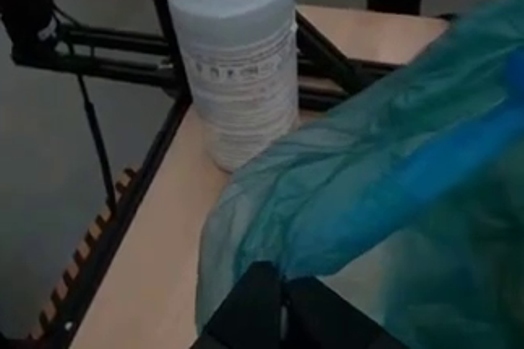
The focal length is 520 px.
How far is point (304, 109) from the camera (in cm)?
61.9
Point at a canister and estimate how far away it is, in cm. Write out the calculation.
Pixel: (236, 46)
Edge pixels: (185, 67), (295, 39)
Span in pixels = √((295 - 185)² + (67 - 39)²) = 114 px
Physical span ≈ 10.4 cm
Depth = focal length × physical span / span in pixels = 520 × 10.4 / 114 = 47.4 cm
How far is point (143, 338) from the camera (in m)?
0.510
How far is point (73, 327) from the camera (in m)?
0.529
